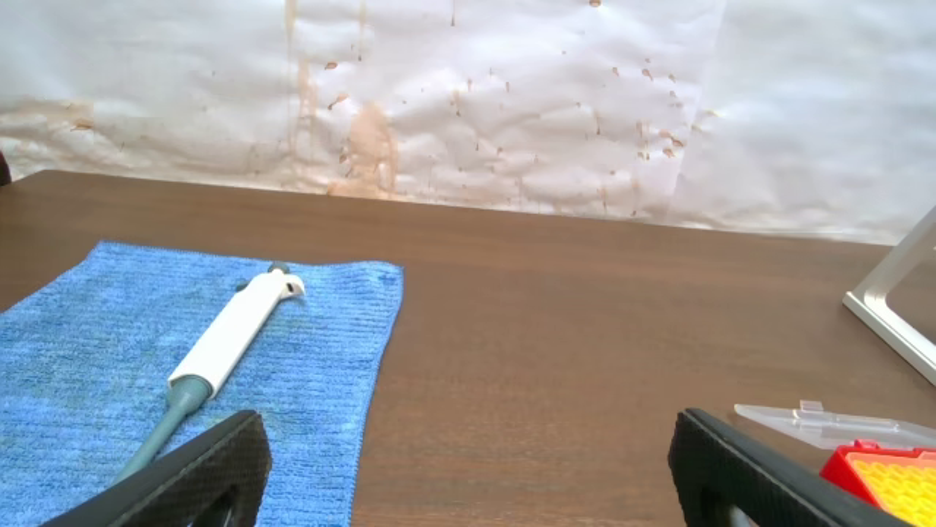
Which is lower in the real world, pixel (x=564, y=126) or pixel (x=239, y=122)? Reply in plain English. Of pixel (x=564, y=126) and pixel (x=239, y=122), pixel (x=239, y=122) is lower.
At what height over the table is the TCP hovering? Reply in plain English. The fingertips are 17.0 cm off the table.
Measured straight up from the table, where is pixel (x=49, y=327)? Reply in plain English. Relative to the table, the height of pixel (x=49, y=327) is 0.0 cm.
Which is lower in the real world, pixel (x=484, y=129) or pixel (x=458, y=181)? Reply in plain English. The one that's lower is pixel (x=458, y=181).
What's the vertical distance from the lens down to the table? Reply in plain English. The lens's height over the table is 25.0 cm.
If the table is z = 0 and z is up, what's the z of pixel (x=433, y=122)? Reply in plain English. Relative to the table, the height of pixel (x=433, y=122) is 9.9 cm.
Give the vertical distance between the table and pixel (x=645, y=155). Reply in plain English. Relative to the table, the height of pixel (x=645, y=155) is 8.5 cm.
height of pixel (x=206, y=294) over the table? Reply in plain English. Pixel (x=206, y=294) is 0.0 cm above the table.
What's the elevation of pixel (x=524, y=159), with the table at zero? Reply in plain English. Pixel (x=524, y=159) is 6.6 cm above the table.
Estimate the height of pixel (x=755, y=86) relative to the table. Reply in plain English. Relative to the table, the height of pixel (x=755, y=86) is 17.8 cm.
